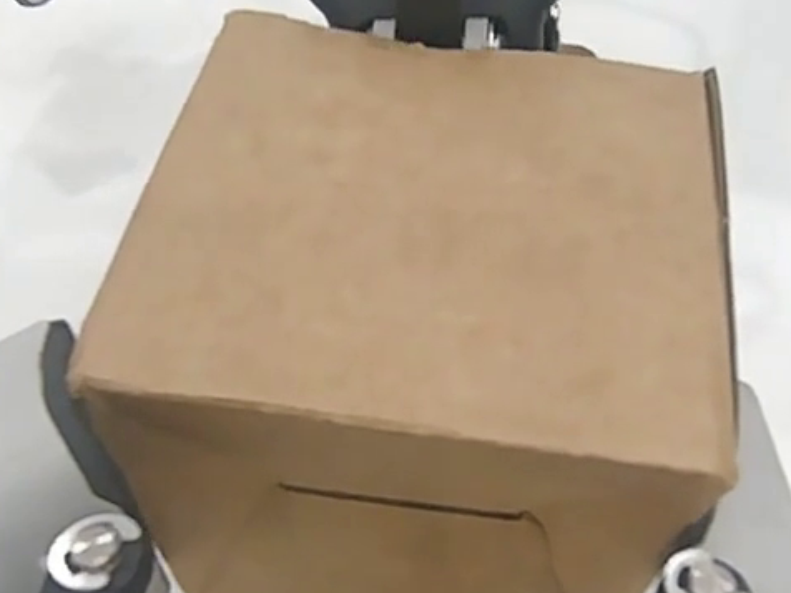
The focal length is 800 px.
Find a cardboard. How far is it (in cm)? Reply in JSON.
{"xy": [401, 366], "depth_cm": 9.3}
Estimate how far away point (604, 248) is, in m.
0.10
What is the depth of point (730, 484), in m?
0.09
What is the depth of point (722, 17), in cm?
27.6
